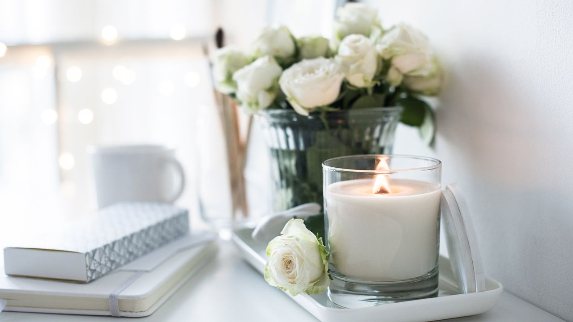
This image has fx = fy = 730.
The estimated length of the glass candle jar rim @ (378, 156) is 87 mm.
The true width of the clear glass vase is 126 mm.
When sizing up the glass vase rim @ (331, 112) and the white ceramic mug, the larger one is the glass vase rim.
Along the camera's viewing axis, the glass vase rim @ (331, 112) is 626 mm out.
